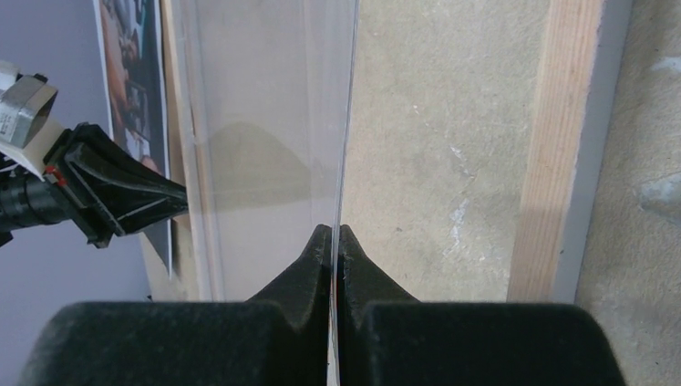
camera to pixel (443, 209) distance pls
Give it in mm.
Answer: 175 mm
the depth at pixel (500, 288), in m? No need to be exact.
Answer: 0.16 m
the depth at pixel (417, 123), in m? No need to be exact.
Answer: 0.18 m
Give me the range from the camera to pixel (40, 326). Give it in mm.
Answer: 661 mm
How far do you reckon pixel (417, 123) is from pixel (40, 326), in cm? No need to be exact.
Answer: 77 cm
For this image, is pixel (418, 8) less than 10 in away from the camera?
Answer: yes
